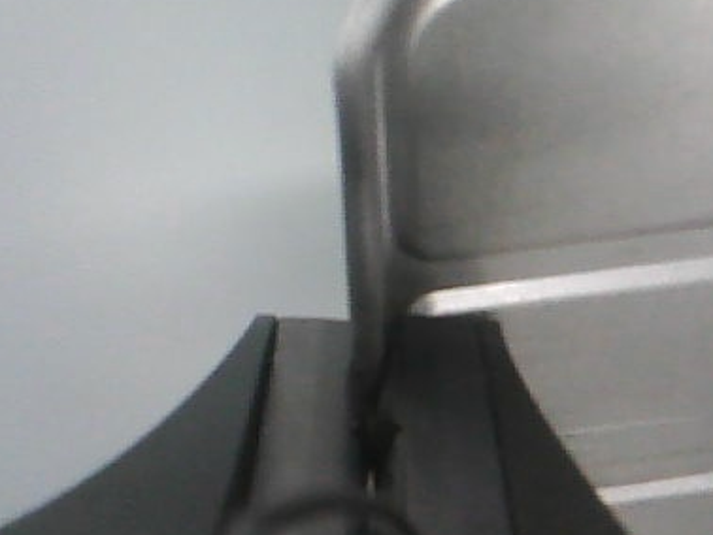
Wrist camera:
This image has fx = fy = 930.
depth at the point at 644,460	5.6 inches
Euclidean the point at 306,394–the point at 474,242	1.2 inches
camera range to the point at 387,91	4.1 inches
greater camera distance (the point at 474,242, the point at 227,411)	the point at 474,242
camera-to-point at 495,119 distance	4.3 inches
